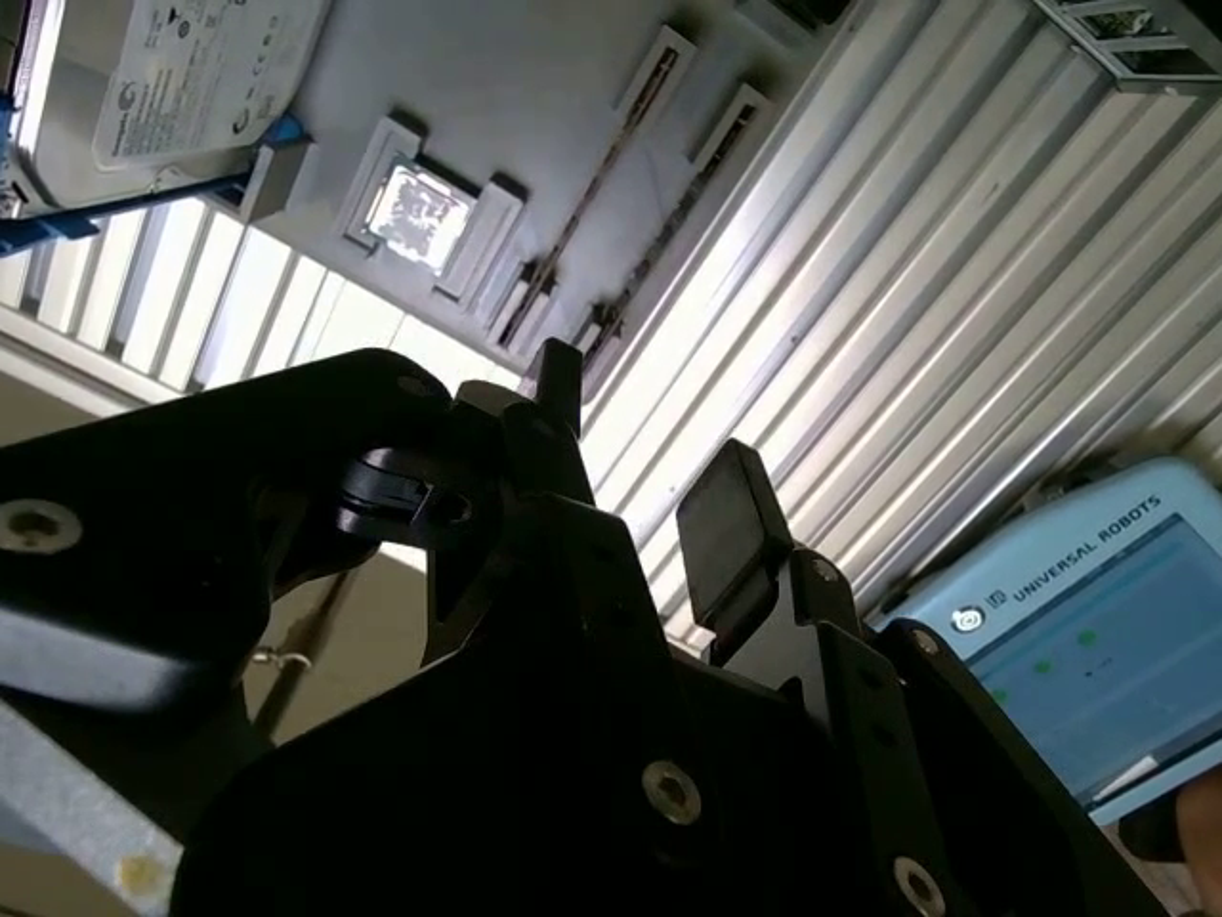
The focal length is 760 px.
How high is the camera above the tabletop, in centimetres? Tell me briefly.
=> It's 33.7 cm up.
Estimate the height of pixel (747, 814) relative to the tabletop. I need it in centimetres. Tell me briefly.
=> Its height is 29.0 cm.
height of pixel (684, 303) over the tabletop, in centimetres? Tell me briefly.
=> It's 0.0 cm up.
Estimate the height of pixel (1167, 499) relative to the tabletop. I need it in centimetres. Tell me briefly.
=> Its height is 3.7 cm.
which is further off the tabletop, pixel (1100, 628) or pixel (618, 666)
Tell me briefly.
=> Pixel (618, 666) is higher.
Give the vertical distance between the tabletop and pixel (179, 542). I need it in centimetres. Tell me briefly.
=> It's 27.9 cm up.
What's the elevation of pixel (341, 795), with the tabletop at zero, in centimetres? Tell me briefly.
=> Its height is 29.7 cm.
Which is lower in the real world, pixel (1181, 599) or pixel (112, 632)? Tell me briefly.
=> Pixel (1181, 599) is lower.
